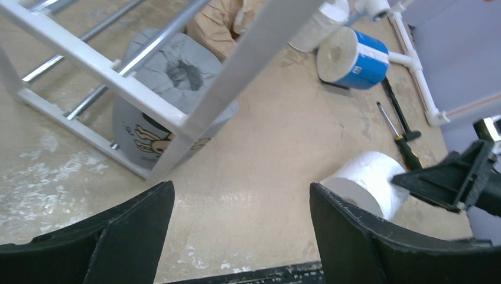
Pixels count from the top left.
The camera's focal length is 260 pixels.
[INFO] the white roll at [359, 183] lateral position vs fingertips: 16.3 centimetres to the right.
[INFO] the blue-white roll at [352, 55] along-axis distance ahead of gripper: 36.5 centimetres.
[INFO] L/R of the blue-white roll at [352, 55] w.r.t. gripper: Right.
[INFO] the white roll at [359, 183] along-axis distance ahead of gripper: 12.6 centimetres.
